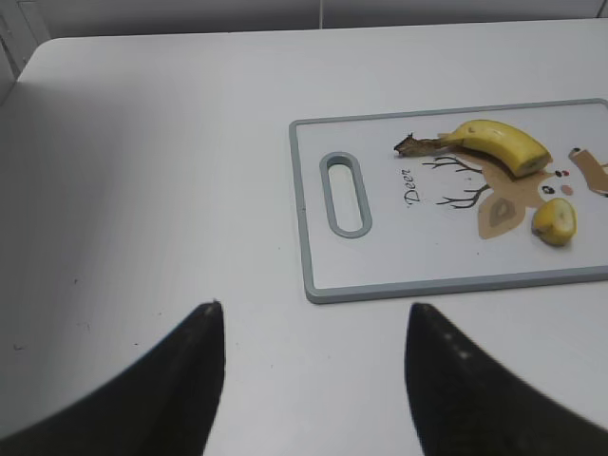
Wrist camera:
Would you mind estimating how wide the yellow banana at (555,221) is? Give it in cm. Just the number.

3.6

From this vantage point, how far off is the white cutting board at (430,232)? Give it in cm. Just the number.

41.6

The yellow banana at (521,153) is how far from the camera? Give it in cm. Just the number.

44.1

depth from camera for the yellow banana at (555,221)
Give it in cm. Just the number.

39.6

